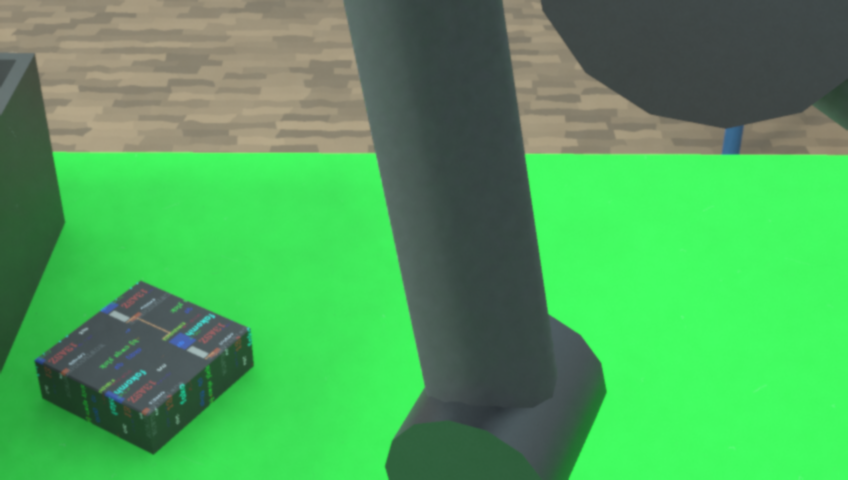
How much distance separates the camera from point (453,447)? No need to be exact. Somewhere near 45 cm.
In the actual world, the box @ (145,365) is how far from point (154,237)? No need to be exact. Roughly 16 cm in a straight line.
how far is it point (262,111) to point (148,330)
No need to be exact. The distance is about 164 cm.
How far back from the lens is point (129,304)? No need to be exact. Looks like 77 cm.
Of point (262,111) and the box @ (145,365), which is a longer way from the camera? Probably point (262,111).
